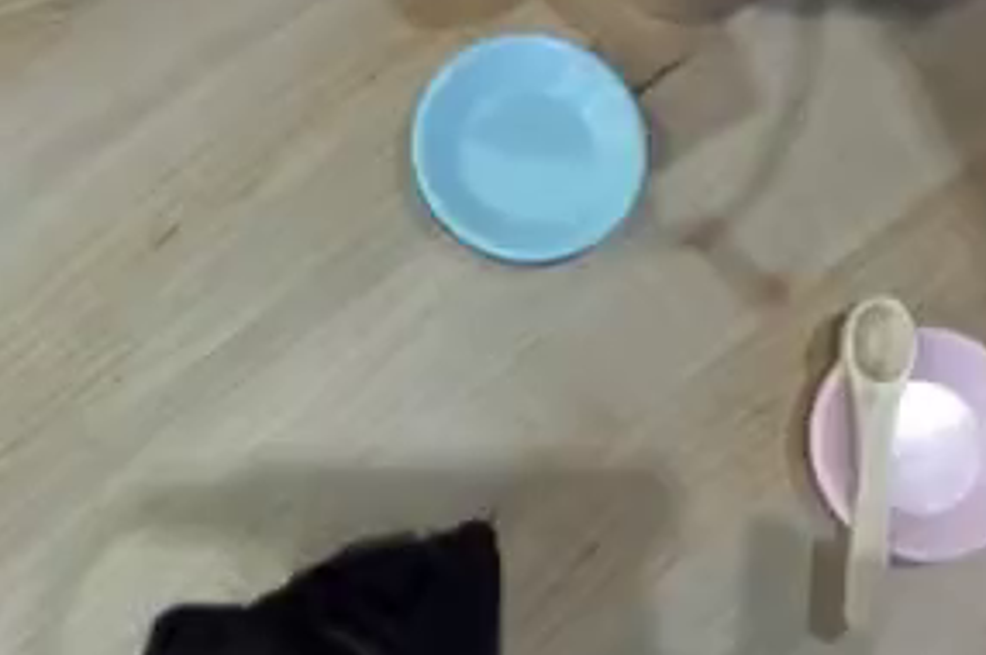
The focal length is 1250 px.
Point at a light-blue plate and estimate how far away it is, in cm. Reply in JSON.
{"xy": [525, 118], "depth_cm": 43.1}
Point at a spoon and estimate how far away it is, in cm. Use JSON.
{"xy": [877, 325], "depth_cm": 42.4}
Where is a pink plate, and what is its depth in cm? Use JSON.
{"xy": [970, 446], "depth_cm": 42.8}
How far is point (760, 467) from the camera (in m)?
0.427
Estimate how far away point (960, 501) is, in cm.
42.5
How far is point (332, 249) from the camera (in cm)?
42.3
